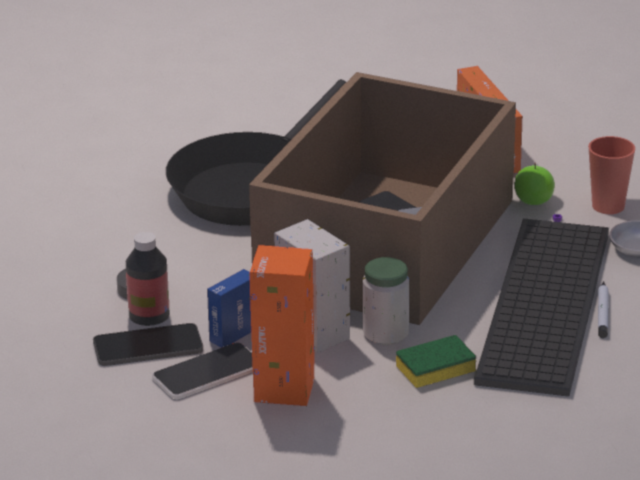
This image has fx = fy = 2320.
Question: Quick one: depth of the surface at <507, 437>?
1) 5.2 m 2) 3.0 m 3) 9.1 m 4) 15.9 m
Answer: 2

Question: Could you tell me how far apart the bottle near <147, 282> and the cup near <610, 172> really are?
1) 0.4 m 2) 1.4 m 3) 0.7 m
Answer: 3

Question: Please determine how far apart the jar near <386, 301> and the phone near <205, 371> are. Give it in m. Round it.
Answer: 0.3 m

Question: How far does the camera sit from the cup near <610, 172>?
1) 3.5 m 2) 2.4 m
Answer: 1

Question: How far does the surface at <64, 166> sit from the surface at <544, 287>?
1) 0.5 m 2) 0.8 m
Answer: 2

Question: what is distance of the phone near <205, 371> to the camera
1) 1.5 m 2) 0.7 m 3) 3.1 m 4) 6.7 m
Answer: 3

